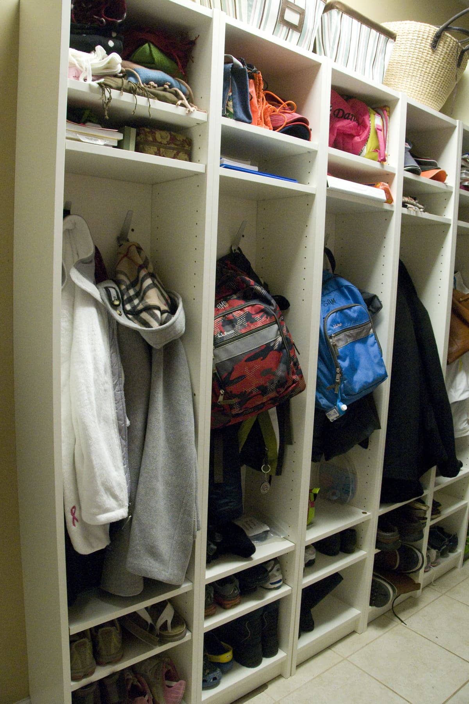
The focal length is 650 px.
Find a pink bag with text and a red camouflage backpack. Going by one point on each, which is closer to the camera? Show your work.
Pink bag with text: at (358, 127), depth ≈ 215.1 cm
Red camouflage backpack: at (249, 348), depth ≈ 181.8 cm
Depths: 181.8 < 215.1
Answer: red camouflage backpack
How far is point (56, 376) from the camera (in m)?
1.504
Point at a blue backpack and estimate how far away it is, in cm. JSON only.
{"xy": [345, 348], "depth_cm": 208.4}
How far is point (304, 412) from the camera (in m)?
2.049
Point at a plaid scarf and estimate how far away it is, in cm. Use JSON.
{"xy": [141, 288], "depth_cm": 170.0}
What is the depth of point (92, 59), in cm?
153.2
